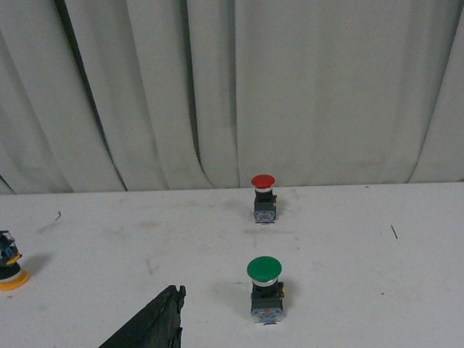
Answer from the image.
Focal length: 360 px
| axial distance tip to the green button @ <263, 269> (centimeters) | 23.3 |
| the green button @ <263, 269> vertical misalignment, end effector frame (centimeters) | 18.9 down |
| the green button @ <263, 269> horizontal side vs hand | left |
